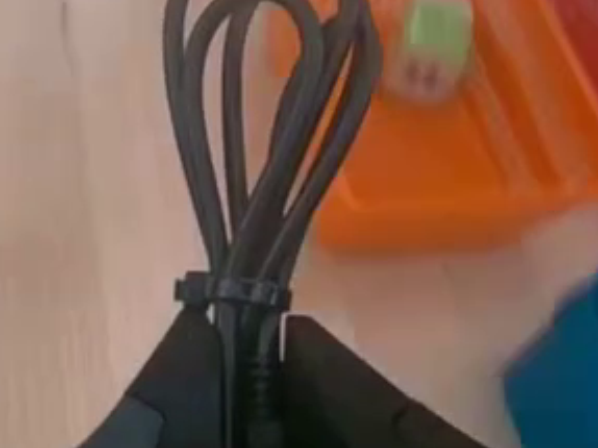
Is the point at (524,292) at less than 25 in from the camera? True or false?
True.
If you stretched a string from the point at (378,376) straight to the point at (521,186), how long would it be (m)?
0.238 m.
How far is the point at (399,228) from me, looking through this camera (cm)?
25.3 cm.
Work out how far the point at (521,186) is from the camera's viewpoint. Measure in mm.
308 mm.
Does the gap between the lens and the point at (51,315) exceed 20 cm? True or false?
True.
